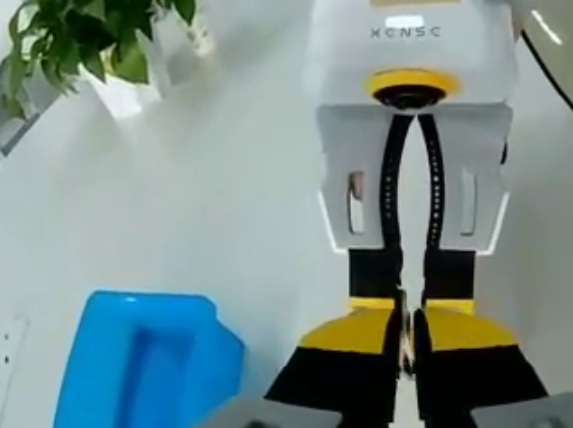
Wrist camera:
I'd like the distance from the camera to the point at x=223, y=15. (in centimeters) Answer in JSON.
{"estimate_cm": 89.1}
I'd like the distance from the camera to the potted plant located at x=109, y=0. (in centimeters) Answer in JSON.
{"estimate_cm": 41.1}
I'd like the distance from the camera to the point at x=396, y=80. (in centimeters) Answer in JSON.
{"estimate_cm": 9.8}
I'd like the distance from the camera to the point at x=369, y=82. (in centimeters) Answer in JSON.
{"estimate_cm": 10.3}
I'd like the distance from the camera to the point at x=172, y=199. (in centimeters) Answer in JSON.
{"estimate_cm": 39.8}
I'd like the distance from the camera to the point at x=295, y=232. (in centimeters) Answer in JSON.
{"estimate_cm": 30.3}
